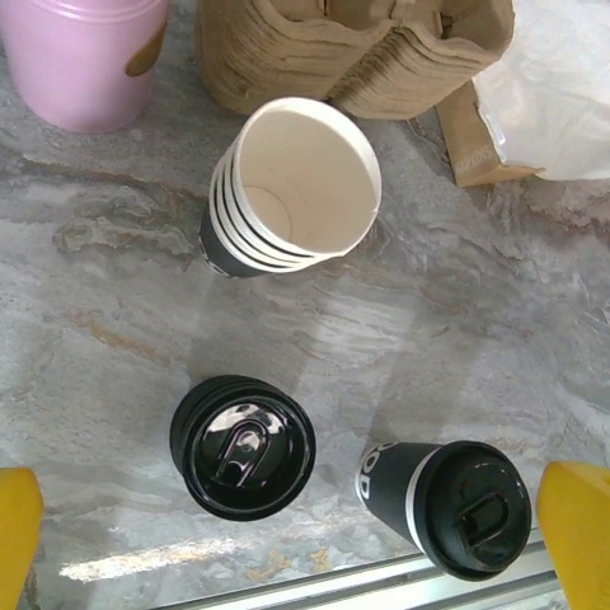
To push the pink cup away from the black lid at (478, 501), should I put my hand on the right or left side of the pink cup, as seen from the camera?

Right.

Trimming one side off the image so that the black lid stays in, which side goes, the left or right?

Left.

